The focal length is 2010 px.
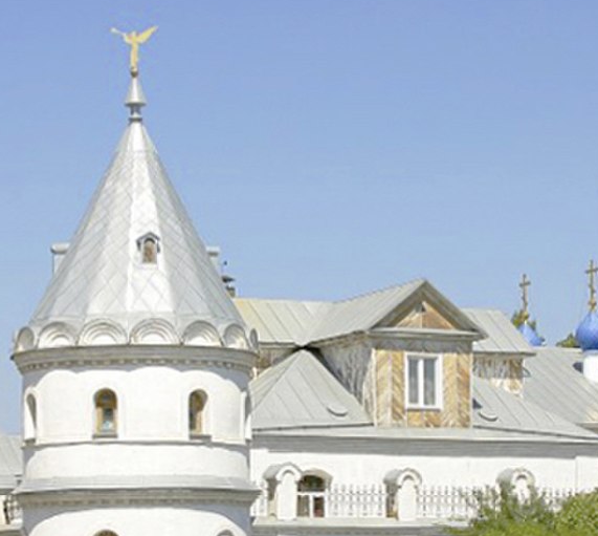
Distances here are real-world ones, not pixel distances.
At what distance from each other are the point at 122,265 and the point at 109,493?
12.0 ft

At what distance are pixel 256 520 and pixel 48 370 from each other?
7.73m

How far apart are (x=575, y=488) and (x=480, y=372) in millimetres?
5397

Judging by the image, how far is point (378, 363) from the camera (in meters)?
42.3

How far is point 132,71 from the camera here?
112 ft

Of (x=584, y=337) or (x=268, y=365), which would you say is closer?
(x=268, y=365)

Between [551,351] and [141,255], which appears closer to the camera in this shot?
[141,255]

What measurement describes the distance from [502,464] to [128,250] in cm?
1322

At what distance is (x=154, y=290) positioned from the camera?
32254 millimetres

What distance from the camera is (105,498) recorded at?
3150cm

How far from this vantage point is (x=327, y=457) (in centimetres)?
4108

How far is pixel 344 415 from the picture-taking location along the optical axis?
42097 millimetres

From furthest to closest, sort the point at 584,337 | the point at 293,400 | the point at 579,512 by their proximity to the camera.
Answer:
the point at 584,337 → the point at 293,400 → the point at 579,512

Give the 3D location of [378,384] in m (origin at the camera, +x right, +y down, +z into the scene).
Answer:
(1.66, 2.42, 42.20)

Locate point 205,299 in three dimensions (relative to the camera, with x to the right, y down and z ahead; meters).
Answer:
(-1.52, 0.51, 32.70)

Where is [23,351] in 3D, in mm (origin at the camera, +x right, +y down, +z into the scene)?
(-4454, 1358, 32390)

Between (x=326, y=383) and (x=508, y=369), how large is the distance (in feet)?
24.6

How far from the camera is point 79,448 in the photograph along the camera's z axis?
31715mm

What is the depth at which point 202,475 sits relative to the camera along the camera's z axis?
105 ft

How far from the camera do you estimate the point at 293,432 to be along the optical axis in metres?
40.8

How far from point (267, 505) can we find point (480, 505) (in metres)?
9.97

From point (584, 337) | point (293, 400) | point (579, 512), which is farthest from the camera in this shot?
point (584, 337)

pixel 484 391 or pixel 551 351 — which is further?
pixel 551 351
